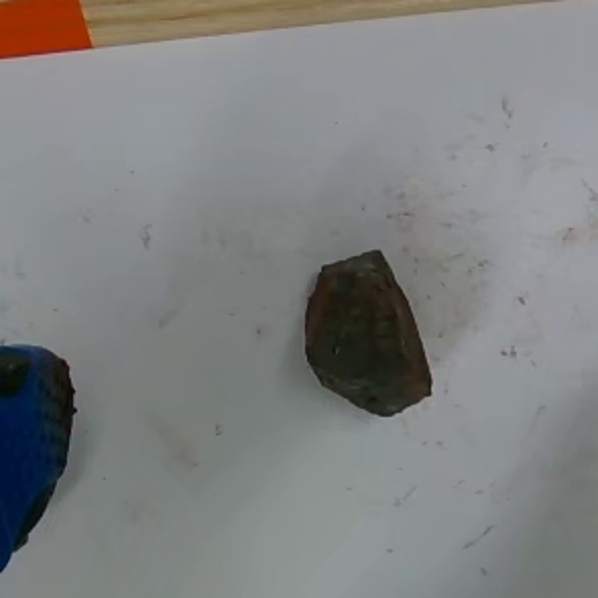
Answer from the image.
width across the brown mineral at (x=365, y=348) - 1.9cm
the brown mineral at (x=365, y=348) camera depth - 12.6cm
